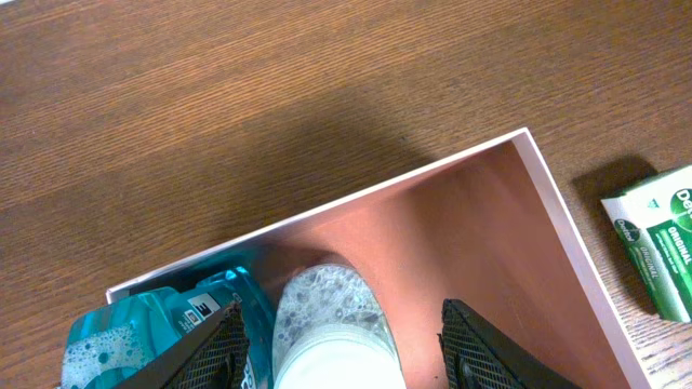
Give me the position of the bottle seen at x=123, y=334, taking the gripper's closed fingertip point as the reference, in centimetres along the camera axes (x right, y down, z forward).
Answer: (-6.4, 0.6, 0.5)
